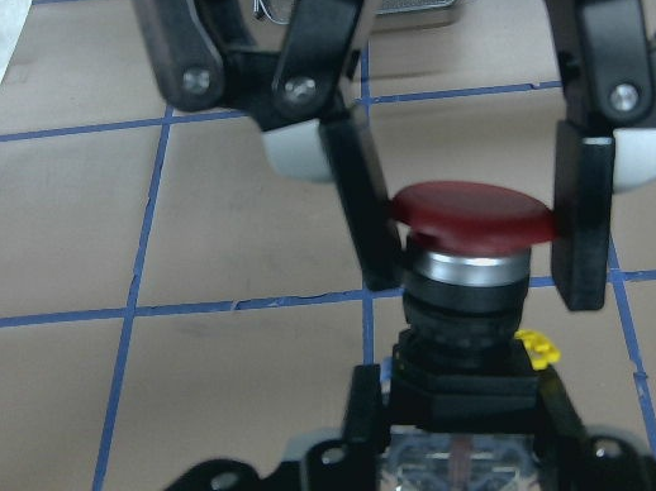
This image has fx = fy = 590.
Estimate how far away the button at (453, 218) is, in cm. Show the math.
Real span ≈ 3.7 cm
Opposite edges: (394, 218), (554, 218)
Span in pixels = 554 - 394 = 160 px
Distance = focal length × real span / span in pixels = 590 × 3.7 / 160 = 13.6 cm
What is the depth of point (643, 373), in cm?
51.5
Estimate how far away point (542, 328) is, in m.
0.542
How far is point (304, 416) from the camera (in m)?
0.521
